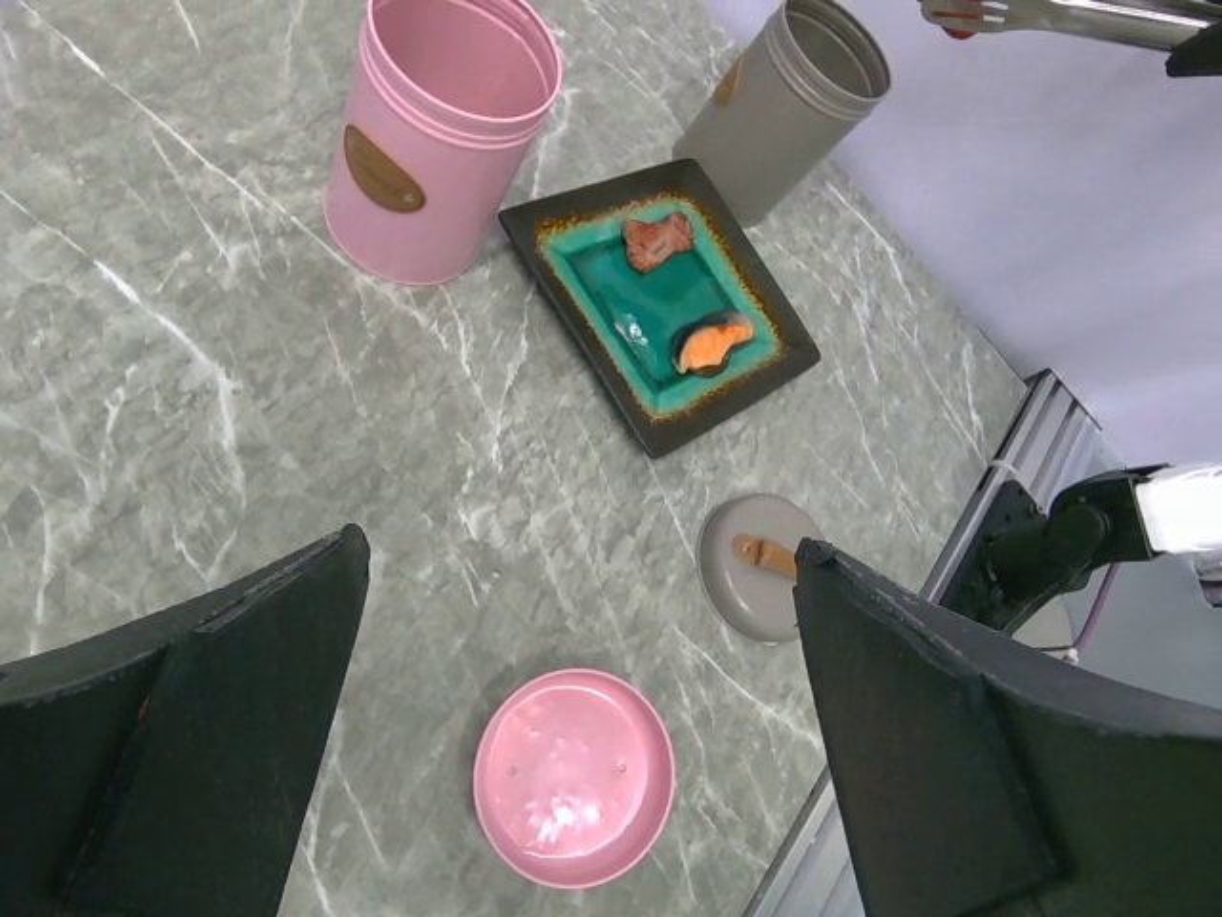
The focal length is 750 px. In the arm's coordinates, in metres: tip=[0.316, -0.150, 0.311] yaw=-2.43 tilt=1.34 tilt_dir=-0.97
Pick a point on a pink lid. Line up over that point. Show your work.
Pink lid: pixel (575, 759)
Spot straight below the gripper: (355, 709)
Error right in the picture ≈ 0.123 m
Error up in the picture ≈ -0.021 m
Picture right, in the arm's axes = (cos(yaw), sin(yaw)) = (cos(-2.43), sin(-2.43)) = (-0.757, -0.653)
Picture up, in the arm's axes = (-sin(yaw), cos(yaw)) = (0.653, -0.757)
Move = error right · picture right + error up · picture up = 0.123 · (-0.757, -0.653) + (-0.021) · (0.653, -0.757) = (-0.107, -0.064) m
Goal = tip + move = (0.316, -0.150) + (-0.107, -0.064) = (0.209, -0.214) m
Length of the move = √((-0.107)² + (-0.064)²) = 0.125 m
Lined up already (within 0.02 m)? 0.125 ≥ 0.02, so no
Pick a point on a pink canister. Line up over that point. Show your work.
Pink canister: pixel (455, 77)
Spot straight below the gripper: (355, 709)
Error right in the picture ≈ -0.009 m, after correcting for the viewing angle (in raw pixels, the point is right of the landing spot)
Error up in the picture ≈ 0.358 m
Picture right, in the arm's axes = (cos(yaw), sin(yaw)) = (cos(-2.43), sin(-2.43)) = (-0.757, -0.653)
Picture up, in the arm's axes = (-sin(yaw), cos(yaw)) = (0.653, -0.757)
Move = error right · picture right + error up · picture up = -0.009 · (-0.757, -0.653) + 0.358 · (0.653, -0.757) = (0.241, -0.265) m
Goal = tip + move = (0.316, -0.150) + (0.241, -0.265) = (0.557, -0.415) m
Length of the move = √(0.241² + (-0.265)²) = 0.358 m
Lined up already (within 0.02 m)? 0.358 ≥ 0.02, so no
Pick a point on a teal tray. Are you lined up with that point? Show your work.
Teal tray: pixel (625, 316)
Spot straight below the gripper: (355, 709)
Error right in the picture ≈ 0.150 m
Error up in the picture ≈ 0.289 m
Picture right, in the arm's axes = (cos(yaw), sin(yaw)) = (cos(-2.43), sin(-2.43)) = (-0.757, -0.653)
Picture up, in the arm's axes = (-sin(yaw), cos(yaw)) = (0.653, -0.757)
Move = error right · picture right + error up · picture up = 0.150 · (-0.757, -0.653) + 0.289 · (0.653, -0.757) = (0.075, -0.317) m
Goal = tip + move = (0.316, -0.150) + (0.075, -0.317) = (0.391, -0.467) m
Length of the move = √(0.075² + (-0.317)²) = 0.326 m
Lined up (within 0.02 m)? 0.326 ≥ 0.02, so no
